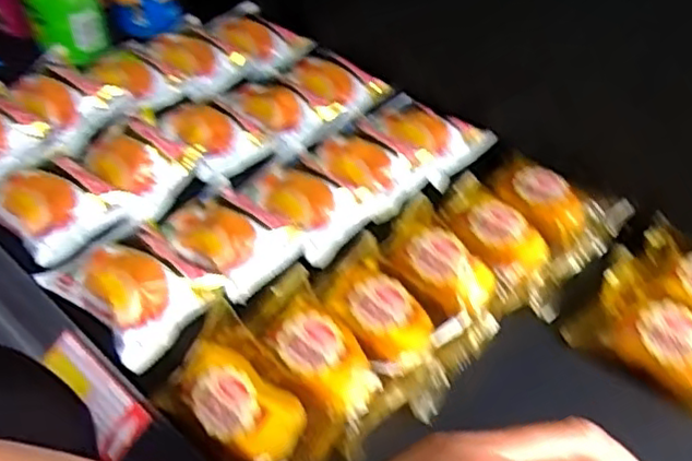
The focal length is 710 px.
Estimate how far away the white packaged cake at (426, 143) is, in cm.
61.3
